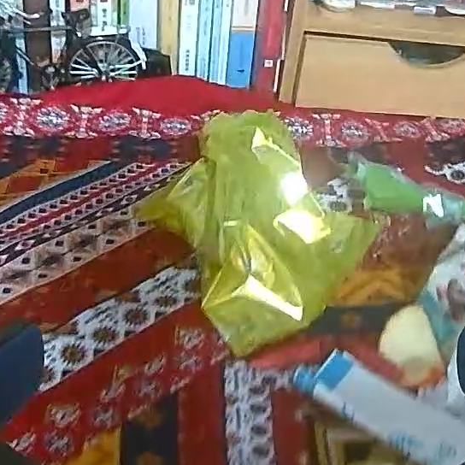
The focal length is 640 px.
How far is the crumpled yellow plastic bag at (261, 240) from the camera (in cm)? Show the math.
Real size ≈ 12.9 cm
Opposite edges: (188, 169), (327, 305)
Apparent size = sqrt((327 - 188)^2 + (305 - 169)^2) = 194 px
Distance from the camera = focal length * real size / apparent size = 640 * 12.9 / 194 = 42.6 cm
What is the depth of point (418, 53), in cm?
56.6
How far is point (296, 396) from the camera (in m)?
0.351
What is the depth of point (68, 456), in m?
0.304
